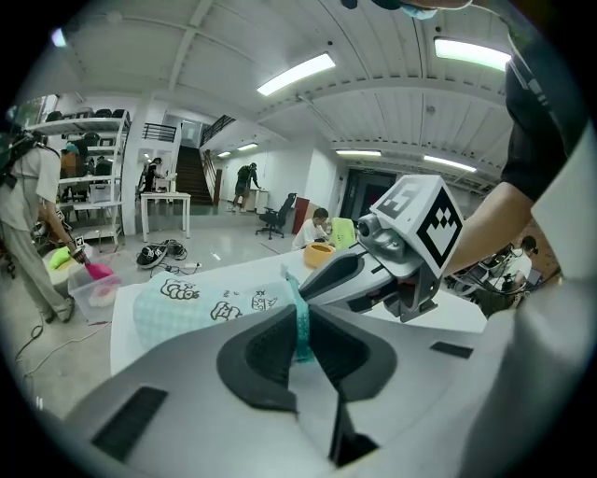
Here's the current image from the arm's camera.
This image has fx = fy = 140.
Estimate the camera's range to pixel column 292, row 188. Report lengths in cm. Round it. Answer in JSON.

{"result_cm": 377}

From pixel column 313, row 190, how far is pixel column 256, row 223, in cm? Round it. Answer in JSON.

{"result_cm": 184}

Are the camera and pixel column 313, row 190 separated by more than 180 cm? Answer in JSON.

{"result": true}

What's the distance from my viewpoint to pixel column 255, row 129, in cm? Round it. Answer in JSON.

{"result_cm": 340}

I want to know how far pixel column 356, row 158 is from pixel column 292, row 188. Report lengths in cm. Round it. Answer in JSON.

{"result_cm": 256}

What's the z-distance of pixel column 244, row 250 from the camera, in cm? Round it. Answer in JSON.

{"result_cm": 221}

